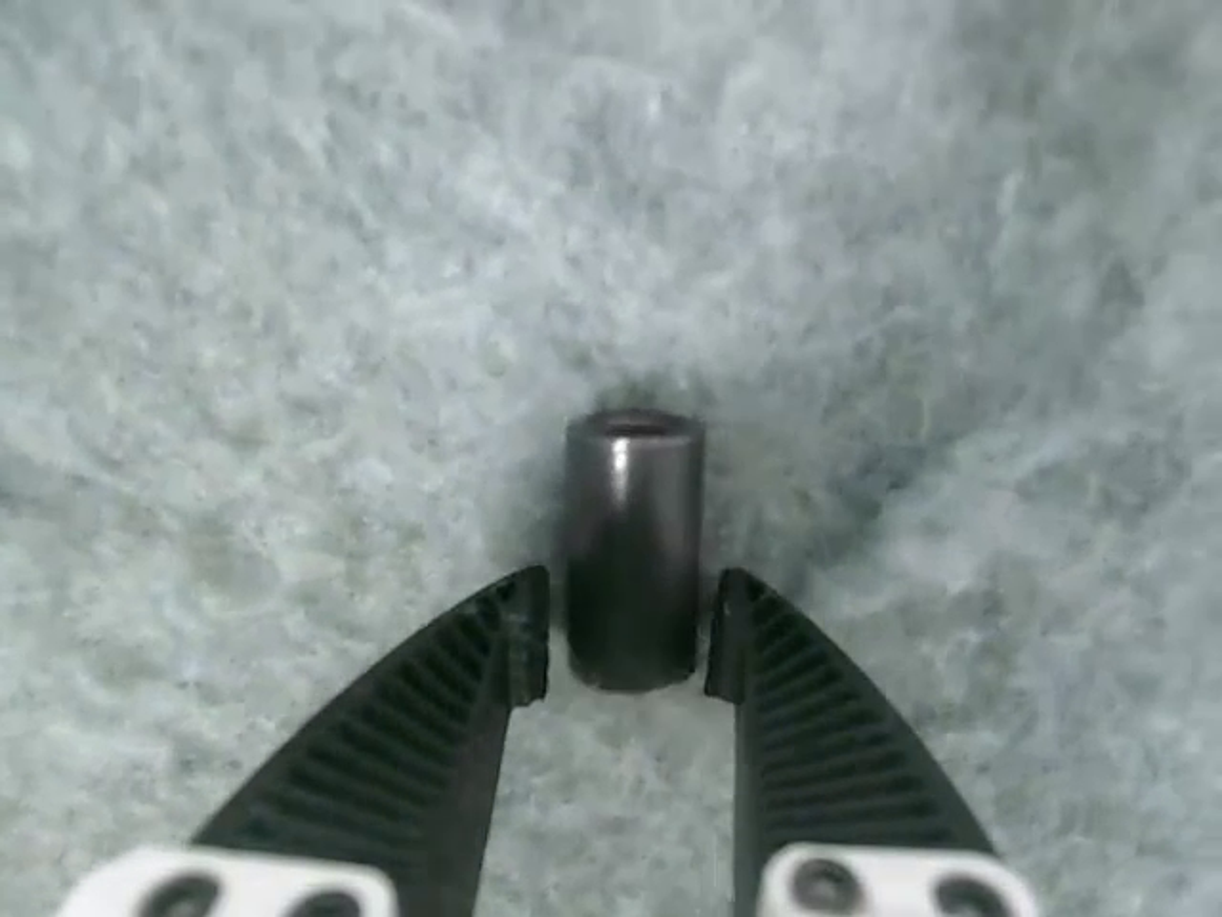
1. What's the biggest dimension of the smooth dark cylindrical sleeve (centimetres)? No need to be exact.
4 cm
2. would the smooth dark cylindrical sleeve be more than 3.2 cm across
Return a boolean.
false
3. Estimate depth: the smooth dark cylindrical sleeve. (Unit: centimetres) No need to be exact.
11 cm
